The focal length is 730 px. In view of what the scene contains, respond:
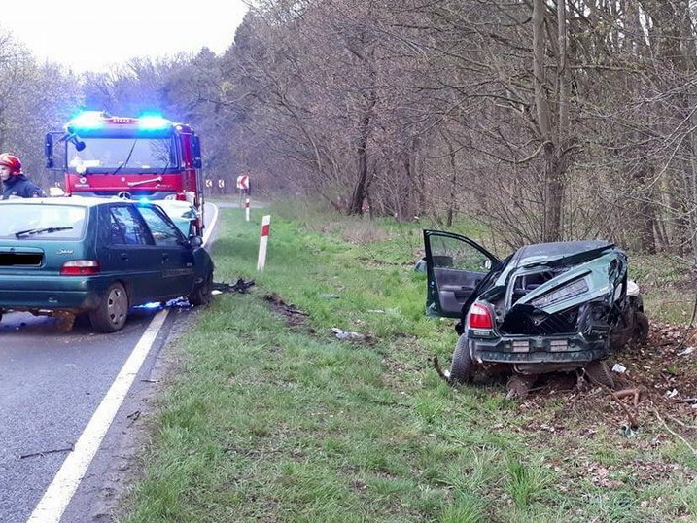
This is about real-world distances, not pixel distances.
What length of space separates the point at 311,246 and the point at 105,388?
1403 cm

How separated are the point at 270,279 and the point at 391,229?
10.4 m

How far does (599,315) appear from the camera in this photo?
6.08 m

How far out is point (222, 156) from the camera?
5577cm

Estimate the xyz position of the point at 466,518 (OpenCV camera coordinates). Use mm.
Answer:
(605, 1322, 3729)

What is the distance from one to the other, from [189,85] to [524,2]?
131ft

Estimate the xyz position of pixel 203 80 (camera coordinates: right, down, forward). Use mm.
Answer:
(-8934, -11183, 44744)

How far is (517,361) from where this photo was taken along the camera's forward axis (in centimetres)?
605

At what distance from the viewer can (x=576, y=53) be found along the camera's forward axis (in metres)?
13.8

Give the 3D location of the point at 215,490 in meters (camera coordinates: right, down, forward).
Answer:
(-0.72, 1.23, 3.90)

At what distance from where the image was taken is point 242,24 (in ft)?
111

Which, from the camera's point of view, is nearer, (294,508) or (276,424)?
(294,508)

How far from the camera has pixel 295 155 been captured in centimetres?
3237

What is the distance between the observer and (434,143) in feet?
57.0

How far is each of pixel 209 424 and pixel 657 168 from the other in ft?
24.6

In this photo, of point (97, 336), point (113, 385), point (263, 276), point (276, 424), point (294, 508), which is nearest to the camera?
point (294, 508)

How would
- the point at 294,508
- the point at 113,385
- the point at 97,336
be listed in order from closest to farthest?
1. the point at 294,508
2. the point at 113,385
3. the point at 97,336

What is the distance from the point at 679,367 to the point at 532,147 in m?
5.95

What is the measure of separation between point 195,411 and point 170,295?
4206 millimetres

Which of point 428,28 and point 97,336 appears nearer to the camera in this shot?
point 97,336

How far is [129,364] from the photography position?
6596 mm

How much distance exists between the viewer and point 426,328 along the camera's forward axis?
30.8 ft
